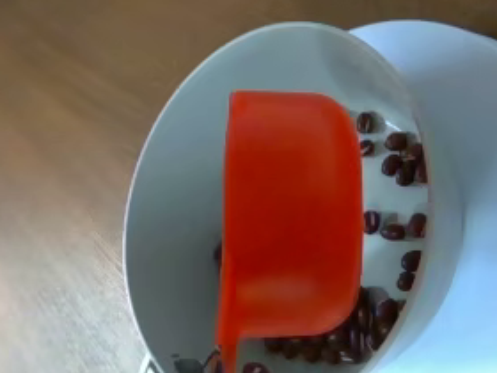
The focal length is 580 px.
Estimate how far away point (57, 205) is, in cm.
42.6
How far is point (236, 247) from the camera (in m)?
0.105
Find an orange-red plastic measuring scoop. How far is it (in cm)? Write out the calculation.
Pixel: (293, 164)
Edges: (223, 235), (361, 240)
Span in the image = √((361 - 223)² + (240 - 235)²) = 138 px
Physical span ≈ 2.6 cm
Distance = focal length × physical span / span in the image = 580 × 2.6 / 138 = 10.9 cm
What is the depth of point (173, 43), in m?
0.368
